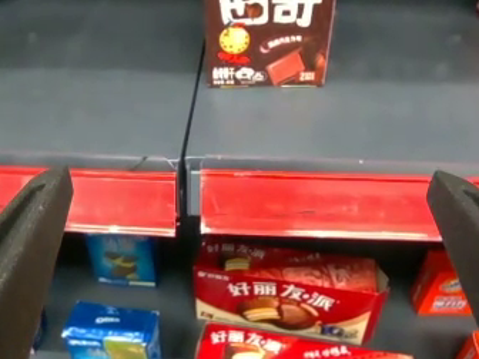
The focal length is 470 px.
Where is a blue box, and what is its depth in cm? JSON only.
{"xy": [123, 254], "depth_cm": 66.1}
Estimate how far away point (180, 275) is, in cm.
69.9
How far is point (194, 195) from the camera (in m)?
0.27
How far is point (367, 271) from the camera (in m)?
0.58
